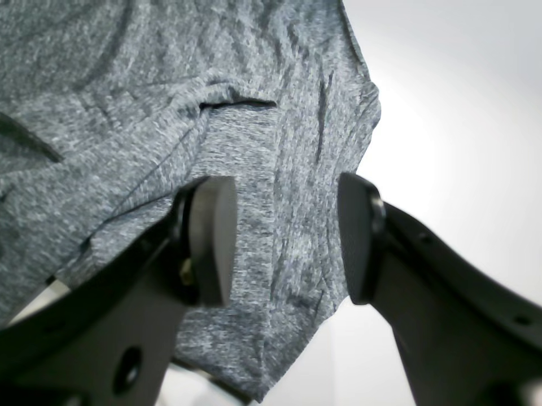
farther item, point (40, 124) vs point (336, 153) - Point (336, 153).
farther object (point (198, 21) | point (145, 153)) - Point (198, 21).
measured distance point (271, 223) to point (227, 151) - 2.3 inches.
point (40, 124) to point (198, 21) dist - 5.3 inches.
point (511, 118) compared to point (227, 151), nearer - Point (227, 151).
